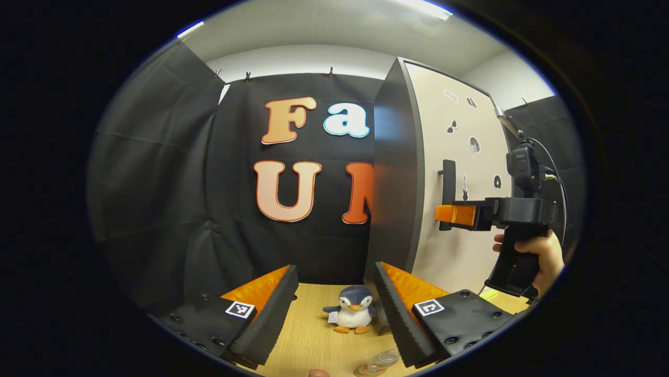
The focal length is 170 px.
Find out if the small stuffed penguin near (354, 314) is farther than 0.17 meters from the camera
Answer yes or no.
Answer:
yes
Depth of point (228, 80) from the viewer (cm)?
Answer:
approximately 74.6 centimeters
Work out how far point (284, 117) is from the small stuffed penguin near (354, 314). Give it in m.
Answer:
approximately 0.975 meters
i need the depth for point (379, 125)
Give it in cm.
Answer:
approximately 53.6 centimeters
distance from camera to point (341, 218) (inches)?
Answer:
approximately 27.7 inches
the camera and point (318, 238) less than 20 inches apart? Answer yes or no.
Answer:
no
